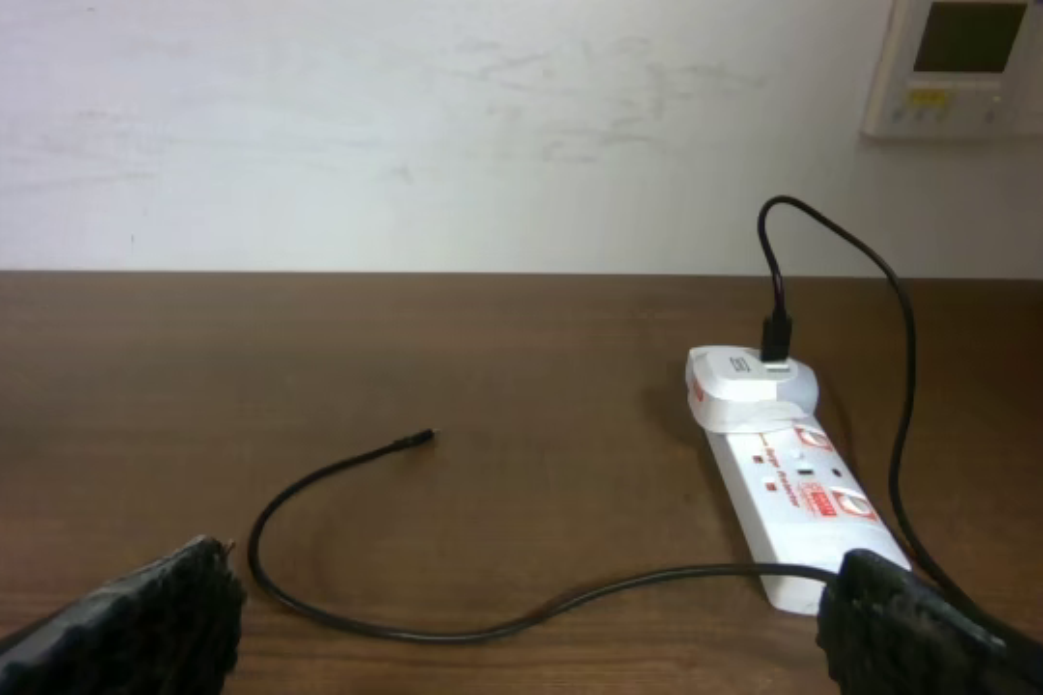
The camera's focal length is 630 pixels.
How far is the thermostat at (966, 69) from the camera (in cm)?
57.0
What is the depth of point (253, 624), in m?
0.28
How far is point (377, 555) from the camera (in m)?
0.32
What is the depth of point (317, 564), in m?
0.31
